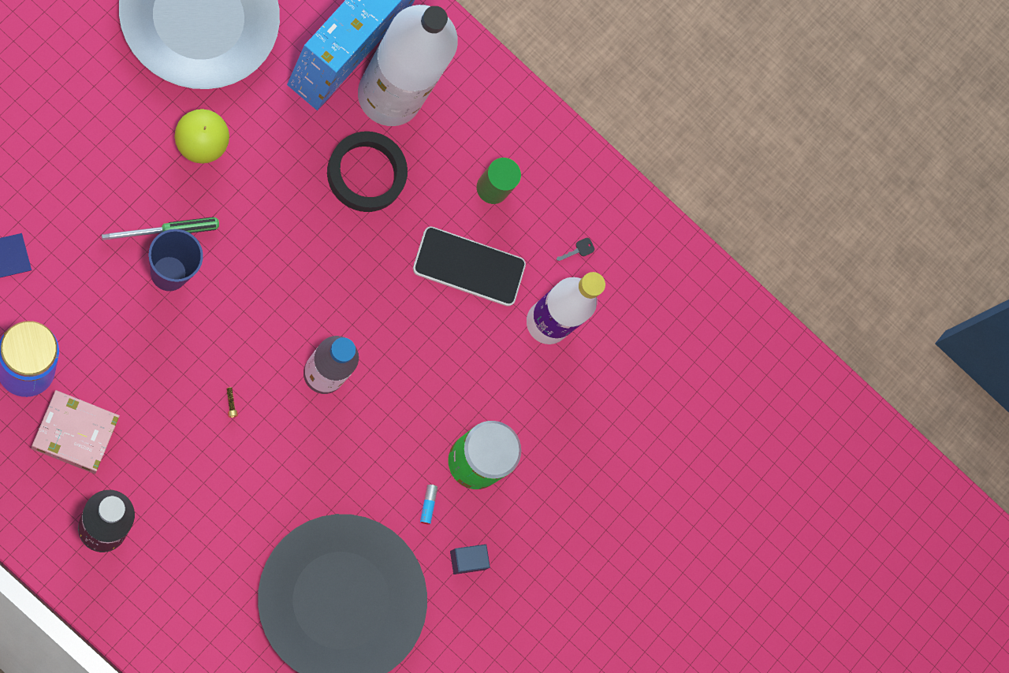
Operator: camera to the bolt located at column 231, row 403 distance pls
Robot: 2.93 meters
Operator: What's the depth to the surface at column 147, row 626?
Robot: 2.86 meters
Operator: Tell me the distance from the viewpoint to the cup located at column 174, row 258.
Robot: 2.96 meters
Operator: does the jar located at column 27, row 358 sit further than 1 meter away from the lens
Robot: yes
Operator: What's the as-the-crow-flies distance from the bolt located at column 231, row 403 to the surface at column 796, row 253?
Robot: 1.35 meters
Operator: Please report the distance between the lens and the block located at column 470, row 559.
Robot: 2.94 meters
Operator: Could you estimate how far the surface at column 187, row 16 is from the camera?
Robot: 3.03 meters
